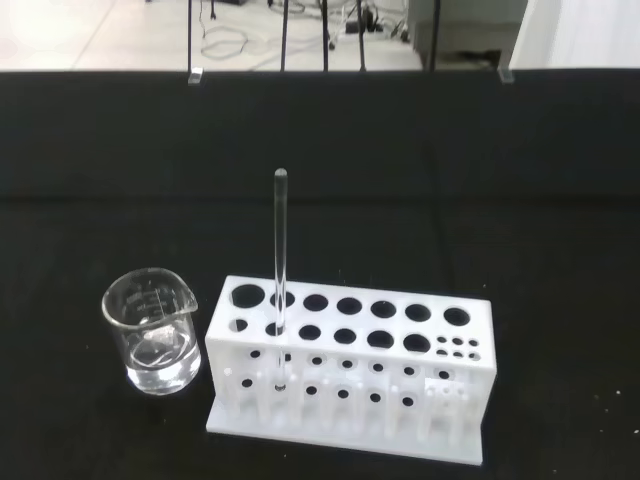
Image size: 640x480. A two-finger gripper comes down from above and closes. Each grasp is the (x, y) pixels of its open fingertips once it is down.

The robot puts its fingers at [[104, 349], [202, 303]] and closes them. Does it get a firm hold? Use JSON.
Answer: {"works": true}

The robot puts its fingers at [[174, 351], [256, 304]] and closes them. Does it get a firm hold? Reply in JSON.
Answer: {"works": false, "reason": "finger_hits_object"}

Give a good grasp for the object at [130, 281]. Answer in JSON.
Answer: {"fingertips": [[99, 337], [205, 304]]}

